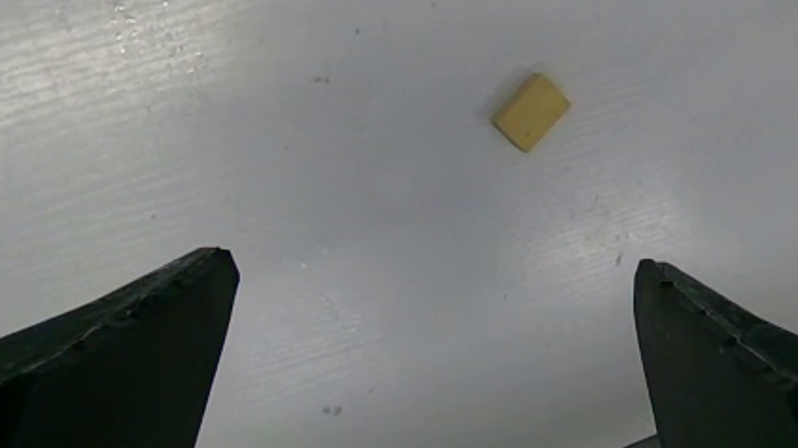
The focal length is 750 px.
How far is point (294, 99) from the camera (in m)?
0.331
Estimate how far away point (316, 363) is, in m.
0.357
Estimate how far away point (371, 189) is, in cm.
34.8
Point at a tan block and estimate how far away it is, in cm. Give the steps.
Location: (532, 108)
Edges: (509, 138), (555, 85)
Size in pixels = √((555 − 509)² + (138 − 85)²) = 70 px
Physical size ≈ 3.3 cm
Distance = focal length × physical size ÷ size in pixels = 750 × 3.3 ÷ 70 = 35.4 cm
